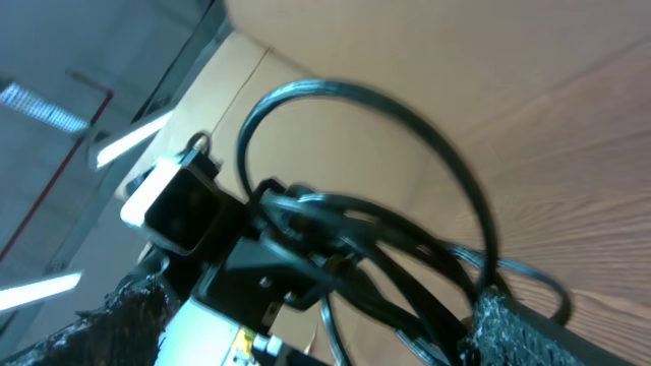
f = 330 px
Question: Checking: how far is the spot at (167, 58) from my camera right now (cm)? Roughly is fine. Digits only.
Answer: 331

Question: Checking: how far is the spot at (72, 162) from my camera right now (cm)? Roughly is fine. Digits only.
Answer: 278

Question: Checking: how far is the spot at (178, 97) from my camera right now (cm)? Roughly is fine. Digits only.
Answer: 328

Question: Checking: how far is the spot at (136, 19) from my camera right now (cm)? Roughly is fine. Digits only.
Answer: 325

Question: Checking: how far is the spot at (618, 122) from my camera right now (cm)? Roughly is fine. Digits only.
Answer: 44

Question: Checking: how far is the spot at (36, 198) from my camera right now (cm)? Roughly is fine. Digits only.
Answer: 263

